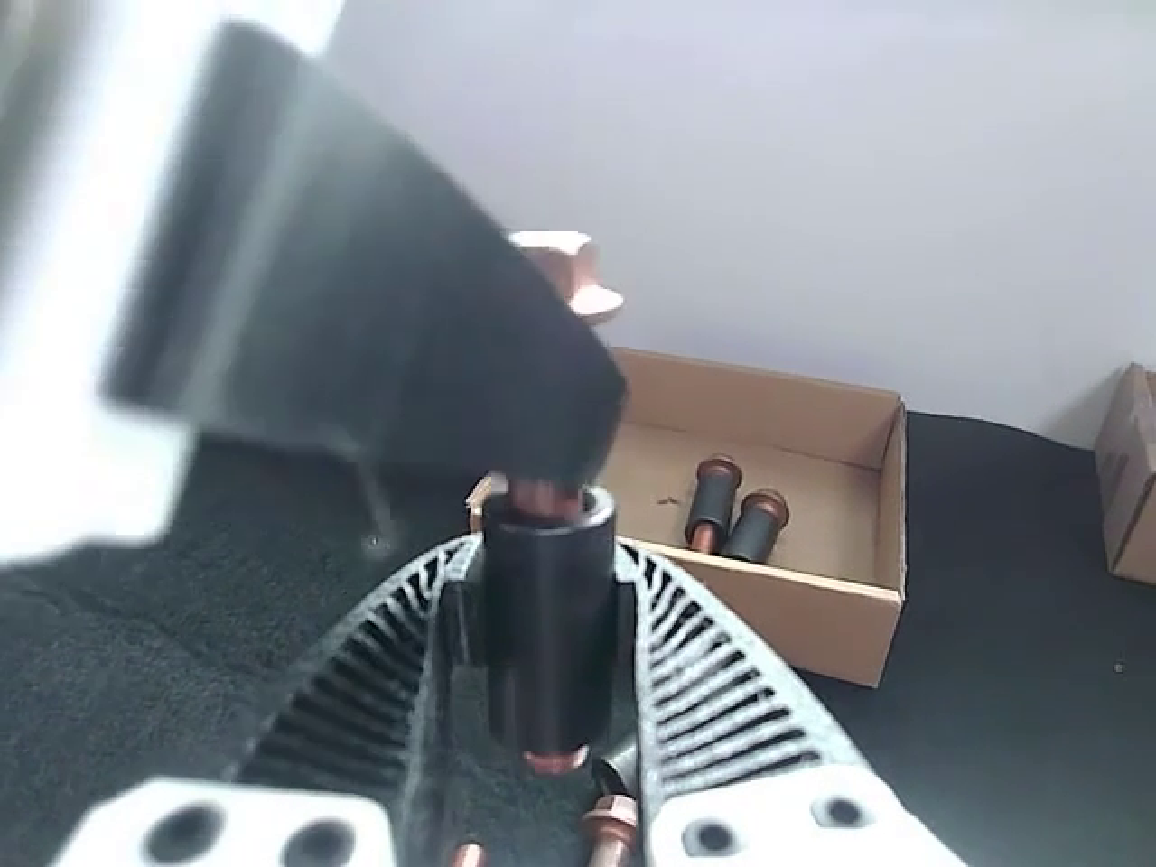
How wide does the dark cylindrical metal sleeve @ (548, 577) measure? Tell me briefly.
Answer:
I'd estimate 1.9 cm.
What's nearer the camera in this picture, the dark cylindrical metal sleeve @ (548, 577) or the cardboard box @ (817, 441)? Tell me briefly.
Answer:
The dark cylindrical metal sleeve is the nearer one.
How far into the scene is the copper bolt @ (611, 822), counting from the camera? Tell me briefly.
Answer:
It's roughly 23.3 cm from the lens.
